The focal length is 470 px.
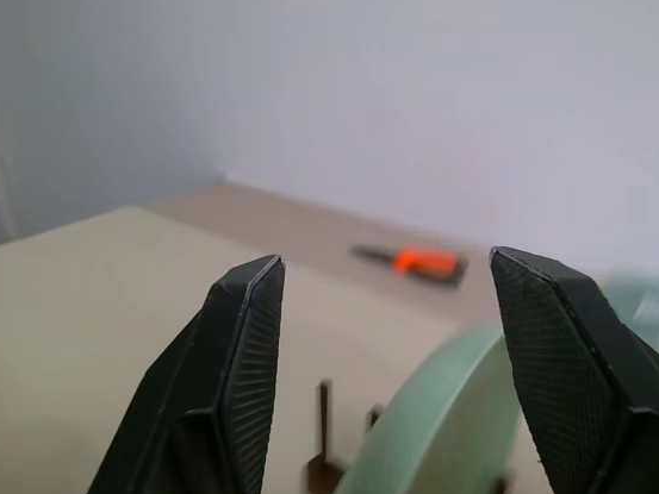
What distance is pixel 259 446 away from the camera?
7.5cm

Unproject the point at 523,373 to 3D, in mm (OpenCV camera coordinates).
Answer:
(36, 23, 85)

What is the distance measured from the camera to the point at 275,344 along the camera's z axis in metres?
0.087

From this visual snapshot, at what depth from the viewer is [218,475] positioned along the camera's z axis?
6.4 centimetres

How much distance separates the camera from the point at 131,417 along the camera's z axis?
0.061 metres

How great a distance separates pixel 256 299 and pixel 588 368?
0.050 m

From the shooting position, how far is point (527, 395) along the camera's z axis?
0.083 metres

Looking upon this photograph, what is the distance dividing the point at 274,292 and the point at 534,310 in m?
0.047

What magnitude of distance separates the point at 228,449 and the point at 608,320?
0.057 metres

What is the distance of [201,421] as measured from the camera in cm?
5.9

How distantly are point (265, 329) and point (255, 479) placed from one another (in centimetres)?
2.3

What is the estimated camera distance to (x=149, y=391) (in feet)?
0.209

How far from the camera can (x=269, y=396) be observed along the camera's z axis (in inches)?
3.19

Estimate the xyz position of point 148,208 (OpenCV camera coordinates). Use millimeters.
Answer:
(-317, -67, 828)

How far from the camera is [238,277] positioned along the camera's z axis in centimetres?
8.2

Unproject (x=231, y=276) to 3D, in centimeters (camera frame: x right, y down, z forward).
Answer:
(-1.7, 0.5, 8.3)
